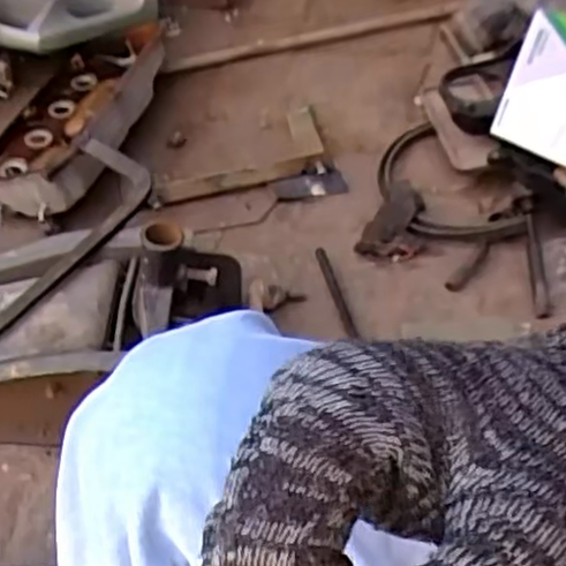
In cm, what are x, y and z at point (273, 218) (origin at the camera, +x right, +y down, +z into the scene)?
(-1.5, -9.0, 115.5)

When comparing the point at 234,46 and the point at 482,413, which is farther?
the point at 234,46

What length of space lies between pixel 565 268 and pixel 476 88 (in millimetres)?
370

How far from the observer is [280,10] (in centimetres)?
156.8

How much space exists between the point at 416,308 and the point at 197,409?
2.404 ft

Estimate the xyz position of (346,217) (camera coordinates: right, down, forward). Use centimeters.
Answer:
(8.8, -9.1, 116.1)

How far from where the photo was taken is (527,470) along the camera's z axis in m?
0.174

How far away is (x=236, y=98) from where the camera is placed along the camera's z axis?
4.453ft

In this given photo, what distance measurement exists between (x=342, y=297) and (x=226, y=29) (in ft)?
2.286

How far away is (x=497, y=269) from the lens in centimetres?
107.5

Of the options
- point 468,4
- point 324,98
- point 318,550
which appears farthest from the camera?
point 468,4

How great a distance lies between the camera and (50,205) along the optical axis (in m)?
1.100

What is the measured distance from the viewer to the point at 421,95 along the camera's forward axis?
52.40 inches

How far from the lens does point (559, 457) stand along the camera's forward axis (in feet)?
0.582

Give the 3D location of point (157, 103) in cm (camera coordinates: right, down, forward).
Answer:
(-20.2, -28.5, 129.8)

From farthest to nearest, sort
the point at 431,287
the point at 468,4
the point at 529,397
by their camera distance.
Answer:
the point at 468,4, the point at 431,287, the point at 529,397

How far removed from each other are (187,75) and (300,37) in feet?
0.750

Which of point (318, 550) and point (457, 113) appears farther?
point (457, 113)

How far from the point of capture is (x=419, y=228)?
1.134 meters

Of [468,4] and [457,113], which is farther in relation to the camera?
[468,4]

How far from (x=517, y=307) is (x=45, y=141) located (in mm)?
748

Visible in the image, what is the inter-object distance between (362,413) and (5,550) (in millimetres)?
756

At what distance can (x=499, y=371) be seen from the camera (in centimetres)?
19.1
